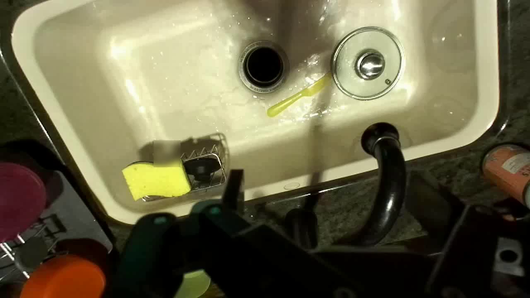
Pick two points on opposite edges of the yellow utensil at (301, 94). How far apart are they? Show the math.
Real size: about 16.5 cm
Edge pixels: (267, 115), (331, 78)
Size in the image = sqrt((331 - 267)^2 + (115 - 78)^2) = 74 px
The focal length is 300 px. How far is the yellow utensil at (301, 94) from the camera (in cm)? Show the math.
Depth = focal length * real size / size in the image = 300 * 16.5 / 74 = 66.9 cm
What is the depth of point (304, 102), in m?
0.693
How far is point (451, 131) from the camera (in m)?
0.532
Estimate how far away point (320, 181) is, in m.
0.552
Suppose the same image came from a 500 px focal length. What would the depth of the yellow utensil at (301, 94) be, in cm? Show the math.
Depth = focal length * real size / size in the image = 500 * 16.5 / 74 = 111.5 cm
